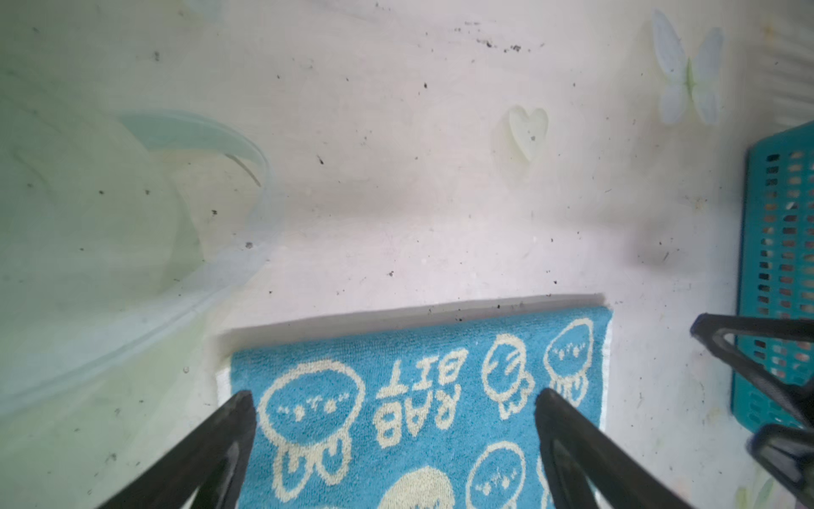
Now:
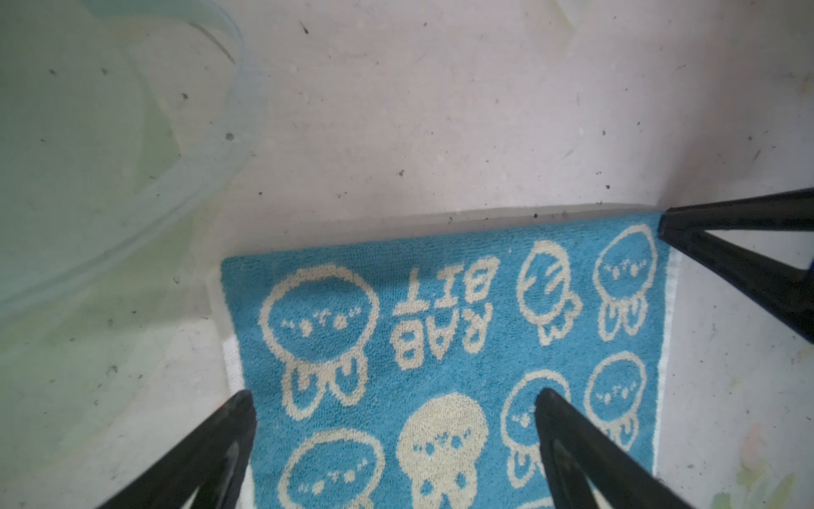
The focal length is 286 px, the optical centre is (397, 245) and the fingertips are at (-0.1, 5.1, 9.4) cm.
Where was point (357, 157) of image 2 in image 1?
[355, 261]
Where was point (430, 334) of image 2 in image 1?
[407, 414]
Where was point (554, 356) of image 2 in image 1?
[512, 429]
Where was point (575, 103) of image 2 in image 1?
[530, 217]
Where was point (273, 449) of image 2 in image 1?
out of view
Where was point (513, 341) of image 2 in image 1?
[477, 417]
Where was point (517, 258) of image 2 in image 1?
[482, 349]
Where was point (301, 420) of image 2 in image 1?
[287, 501]
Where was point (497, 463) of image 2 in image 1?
out of view
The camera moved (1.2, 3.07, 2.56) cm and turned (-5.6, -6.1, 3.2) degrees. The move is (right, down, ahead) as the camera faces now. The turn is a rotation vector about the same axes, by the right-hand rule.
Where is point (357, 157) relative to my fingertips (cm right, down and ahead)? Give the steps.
In image 1: (355, 261)
Lens distortion: small, but non-square pixels can throw off triangulation
Depth: about 12.8 cm
Right of the camera: about -1.8 cm
Down from the camera: about -3.6 cm
From the fingertips = (right, down, depth) - fingertips = (-1.8, -3.6, 12.8) - (-0.1, 5.1, 9.4) = (-1.7, -8.7, 3.4) cm
Would closing now pinch that exact spot? no
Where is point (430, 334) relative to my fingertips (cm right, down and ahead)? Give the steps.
In image 1: (407, 414)
Lens distortion: small, but non-square pixels can throw off triangulation
Depth: about 14.3 cm
Right of the camera: about 1.7 cm
Down from the camera: about 4.2 cm
From the fingertips = (right, down, depth) - fingertips = (1.7, 4.2, 14.3) - (-0.1, 5.1, 9.4) = (1.8, -0.9, 4.9) cm
Would closing now pinch that exact spot? no
